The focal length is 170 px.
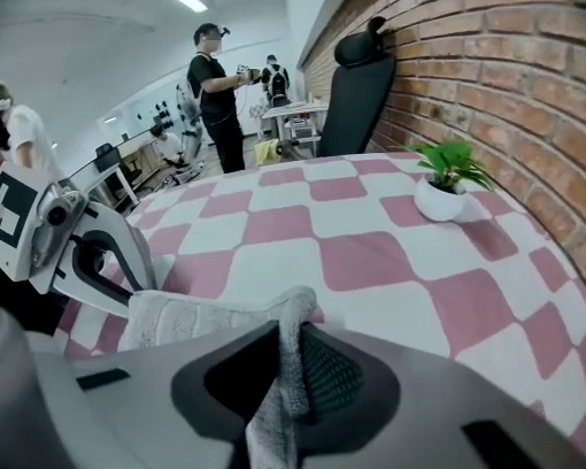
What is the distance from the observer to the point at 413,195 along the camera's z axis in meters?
0.217

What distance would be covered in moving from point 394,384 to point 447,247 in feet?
0.561

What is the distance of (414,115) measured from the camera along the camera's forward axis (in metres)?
0.431

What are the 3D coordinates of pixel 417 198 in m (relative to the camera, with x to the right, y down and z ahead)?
(0.152, -0.045, 0.184)

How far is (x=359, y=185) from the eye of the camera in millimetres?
253

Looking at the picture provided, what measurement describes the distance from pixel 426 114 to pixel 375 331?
60.1cm

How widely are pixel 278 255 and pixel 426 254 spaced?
0.152 m

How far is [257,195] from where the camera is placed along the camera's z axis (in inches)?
10.70

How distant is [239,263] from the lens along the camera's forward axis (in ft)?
0.581

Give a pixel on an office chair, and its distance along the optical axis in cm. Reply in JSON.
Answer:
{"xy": [357, 86], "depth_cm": 52.6}

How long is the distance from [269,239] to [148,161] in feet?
13.657

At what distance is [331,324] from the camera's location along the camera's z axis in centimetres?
12.0

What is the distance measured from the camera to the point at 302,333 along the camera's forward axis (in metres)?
0.098

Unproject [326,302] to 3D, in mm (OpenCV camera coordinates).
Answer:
(27, 55, 134)

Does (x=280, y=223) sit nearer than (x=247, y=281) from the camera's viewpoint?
No

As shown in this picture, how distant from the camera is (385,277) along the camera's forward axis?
140mm

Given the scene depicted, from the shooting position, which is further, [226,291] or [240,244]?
[240,244]

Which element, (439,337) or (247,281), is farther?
(247,281)
